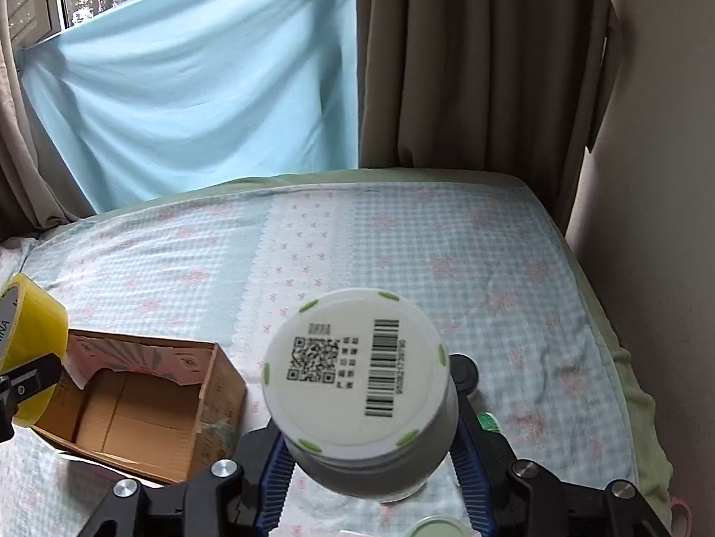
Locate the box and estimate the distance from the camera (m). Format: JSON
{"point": [213, 396], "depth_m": 0.336}
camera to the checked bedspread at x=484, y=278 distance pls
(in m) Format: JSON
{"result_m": 0.492}
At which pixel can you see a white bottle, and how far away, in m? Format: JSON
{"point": [357, 374], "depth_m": 0.079}
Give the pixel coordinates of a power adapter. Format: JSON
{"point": null}
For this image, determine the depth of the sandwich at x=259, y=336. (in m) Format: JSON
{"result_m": null}
